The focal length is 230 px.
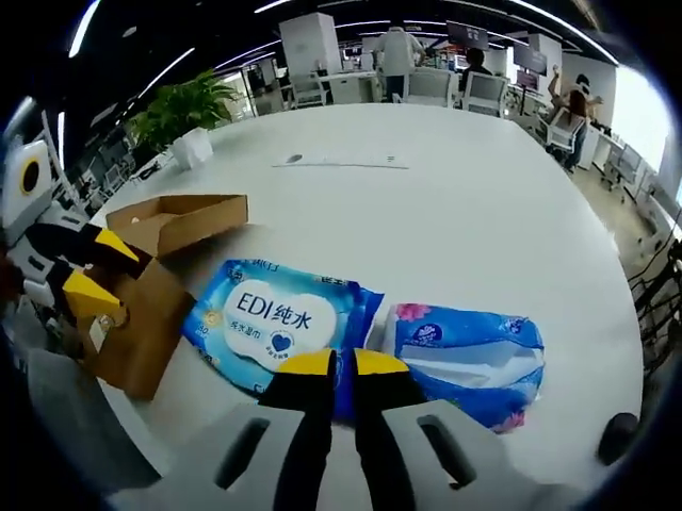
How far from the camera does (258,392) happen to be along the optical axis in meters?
0.143

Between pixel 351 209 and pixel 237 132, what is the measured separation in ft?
2.774

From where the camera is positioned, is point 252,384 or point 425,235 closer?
point 252,384

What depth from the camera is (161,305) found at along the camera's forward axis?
0.180 meters

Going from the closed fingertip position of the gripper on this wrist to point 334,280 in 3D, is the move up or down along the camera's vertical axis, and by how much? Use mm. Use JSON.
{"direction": "up", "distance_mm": 31}

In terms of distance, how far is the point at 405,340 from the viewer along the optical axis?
5.35 inches

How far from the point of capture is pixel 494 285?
200 millimetres

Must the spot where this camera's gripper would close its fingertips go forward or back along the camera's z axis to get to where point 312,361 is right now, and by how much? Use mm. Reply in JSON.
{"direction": "back", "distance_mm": 35}

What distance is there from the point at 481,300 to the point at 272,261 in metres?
0.243

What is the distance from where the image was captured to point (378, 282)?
228 millimetres

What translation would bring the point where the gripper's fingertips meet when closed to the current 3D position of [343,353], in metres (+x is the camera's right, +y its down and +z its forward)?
(-0.010, 0.019, 0.025)

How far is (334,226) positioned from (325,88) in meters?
3.167

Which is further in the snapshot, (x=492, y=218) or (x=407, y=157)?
(x=407, y=157)

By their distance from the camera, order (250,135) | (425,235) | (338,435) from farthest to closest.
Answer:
(250,135)
(425,235)
(338,435)

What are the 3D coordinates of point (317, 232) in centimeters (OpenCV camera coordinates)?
(-3.2, -2.5, 29.2)

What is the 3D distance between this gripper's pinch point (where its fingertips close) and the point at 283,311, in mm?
79

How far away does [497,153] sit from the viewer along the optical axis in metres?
0.395

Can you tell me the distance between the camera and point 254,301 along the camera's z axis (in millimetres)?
189

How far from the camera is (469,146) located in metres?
0.425

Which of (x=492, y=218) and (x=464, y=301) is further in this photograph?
(x=492, y=218)

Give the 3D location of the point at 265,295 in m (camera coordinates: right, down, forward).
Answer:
(-0.068, 0.039, 0.192)

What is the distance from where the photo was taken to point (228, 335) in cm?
17.1

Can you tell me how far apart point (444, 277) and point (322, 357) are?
0.561ft

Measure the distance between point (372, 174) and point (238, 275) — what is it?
0.276 meters

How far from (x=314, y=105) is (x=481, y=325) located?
3389 mm

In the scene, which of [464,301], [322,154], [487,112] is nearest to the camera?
[464,301]

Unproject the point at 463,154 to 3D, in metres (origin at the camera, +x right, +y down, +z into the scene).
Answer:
(0.257, -0.206, 0.396)
